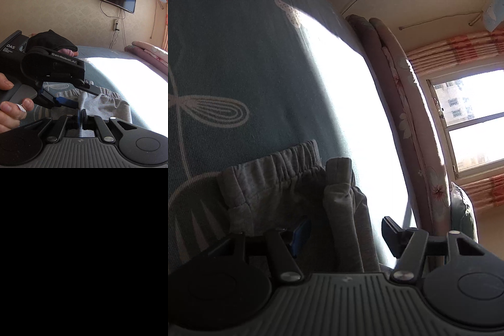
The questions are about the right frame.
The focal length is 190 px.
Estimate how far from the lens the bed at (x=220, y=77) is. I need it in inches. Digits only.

4.9

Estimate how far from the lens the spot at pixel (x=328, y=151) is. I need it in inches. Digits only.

9.8

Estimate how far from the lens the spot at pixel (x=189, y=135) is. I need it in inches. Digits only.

3.8

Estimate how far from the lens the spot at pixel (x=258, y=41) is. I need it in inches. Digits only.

6.7

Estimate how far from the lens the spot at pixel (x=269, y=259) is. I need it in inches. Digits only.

3.0

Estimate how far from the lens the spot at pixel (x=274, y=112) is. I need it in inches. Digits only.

6.9

